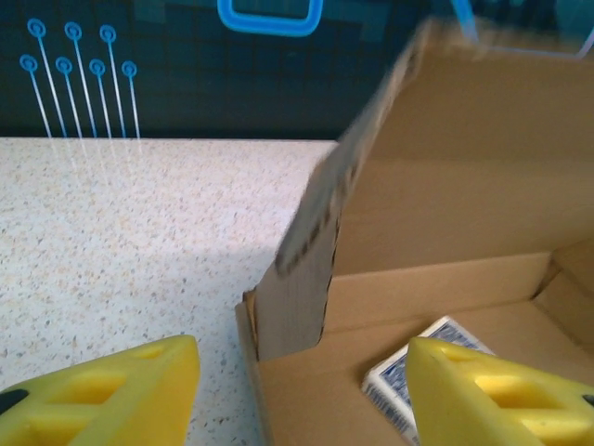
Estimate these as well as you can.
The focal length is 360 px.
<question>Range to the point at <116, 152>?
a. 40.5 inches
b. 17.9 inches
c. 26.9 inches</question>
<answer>b</answer>
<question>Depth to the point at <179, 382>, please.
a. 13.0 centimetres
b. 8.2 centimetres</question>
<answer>b</answer>
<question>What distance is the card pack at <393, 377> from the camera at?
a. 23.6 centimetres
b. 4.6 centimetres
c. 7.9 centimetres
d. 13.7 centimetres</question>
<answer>a</answer>
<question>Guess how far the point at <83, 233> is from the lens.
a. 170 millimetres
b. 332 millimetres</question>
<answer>b</answer>
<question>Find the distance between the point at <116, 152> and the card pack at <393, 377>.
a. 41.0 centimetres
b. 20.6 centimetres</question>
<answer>a</answer>
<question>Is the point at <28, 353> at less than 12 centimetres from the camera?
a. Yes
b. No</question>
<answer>b</answer>
